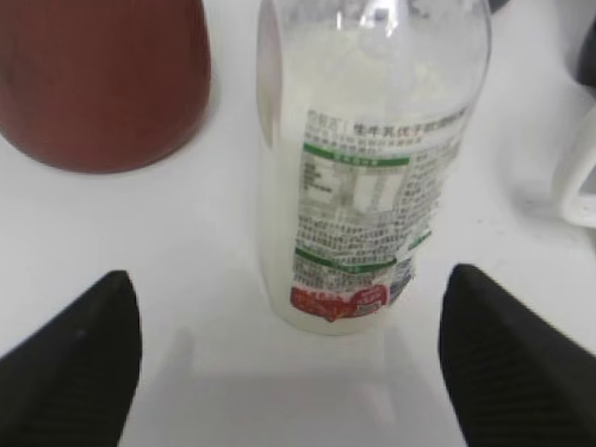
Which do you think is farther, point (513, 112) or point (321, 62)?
point (513, 112)

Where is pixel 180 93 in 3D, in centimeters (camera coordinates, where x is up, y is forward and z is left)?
(4.9, 21.7, 4.4)

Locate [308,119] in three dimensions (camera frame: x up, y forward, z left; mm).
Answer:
(23, 126, -2)

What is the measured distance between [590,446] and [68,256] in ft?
0.576

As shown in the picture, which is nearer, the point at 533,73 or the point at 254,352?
the point at 254,352

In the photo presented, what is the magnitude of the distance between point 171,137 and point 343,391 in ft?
0.377

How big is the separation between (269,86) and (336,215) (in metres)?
0.035

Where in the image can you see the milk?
(370, 134)

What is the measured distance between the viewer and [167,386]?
0.176 metres

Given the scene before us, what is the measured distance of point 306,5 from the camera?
117 millimetres

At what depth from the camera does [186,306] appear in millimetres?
193

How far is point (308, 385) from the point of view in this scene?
0.180 metres

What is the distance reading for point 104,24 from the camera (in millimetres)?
181

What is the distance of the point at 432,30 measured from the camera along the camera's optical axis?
0.114 m

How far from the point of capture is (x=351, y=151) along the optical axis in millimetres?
127

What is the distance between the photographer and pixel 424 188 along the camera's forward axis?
0.464ft

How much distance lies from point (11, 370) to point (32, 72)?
0.436ft

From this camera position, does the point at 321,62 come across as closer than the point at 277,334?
Yes
